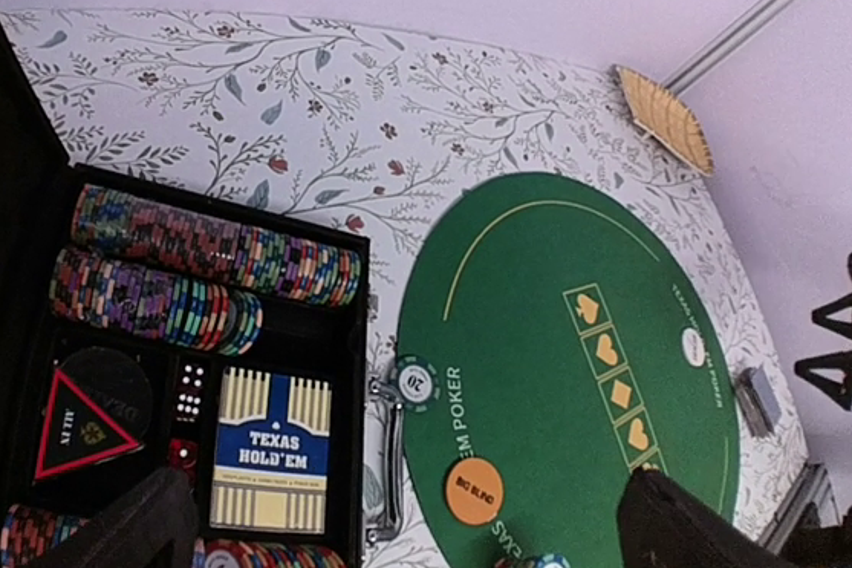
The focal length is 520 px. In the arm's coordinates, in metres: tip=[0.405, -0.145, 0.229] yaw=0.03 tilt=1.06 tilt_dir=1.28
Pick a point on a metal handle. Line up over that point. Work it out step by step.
Metal handle: at (387, 525)
Going straight down, the gripper lands at: (230, 502)
Error right in the picture ≈ 0.103 m
Error up in the picture ≈ -0.009 m
Picture right, in the arm's axes = (cos(yaw), sin(yaw)) = (cos(0.03), sin(0.03)) = (1.000, 0.030)
Picture up, in the arm's axes = (-sin(yaw), cos(yaw)) = (-0.030, 1.000)
Move = error right * picture right + error up * picture up = 0.103 * (1.000, 0.030) + (-0.009) * (-0.030, 1.000) = (0.103, -0.006) m
Target = tip + move = (0.405, -0.145) + (0.103, -0.006) = (0.508, -0.151) m
Distance to move = sqrt(0.103^2 + (-0.006)^2) = 0.103 m
Already lined up (within 0.02 m)? 0.103 >= 0.02, so no
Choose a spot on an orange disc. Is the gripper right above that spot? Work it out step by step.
Orange disc: at (473, 490)
Going straight down, the gripper lands at: (230, 502)
Error right in the picture ≈ 0.173 m
Error up in the picture ≈ 0.015 m
Picture right, in the arm's axes = (cos(yaw), sin(yaw)) = (cos(0.03), sin(0.03)) = (1.000, 0.030)
Picture up, in the arm's axes = (-sin(yaw), cos(yaw)) = (-0.030, 1.000)
Move = error right * picture right + error up * picture up = 0.173 * (1.000, 0.030) + 0.015 * (-0.030, 1.000) = (0.173, 0.020) m
Target = tip + move = (0.405, -0.145) + (0.173, 0.020) = (0.578, -0.125) m
Distance to move = sqrt(0.173^2 + 0.020^2) = 0.174 m
Lined up (within 0.02 m)? 0.174 >= 0.02, so no
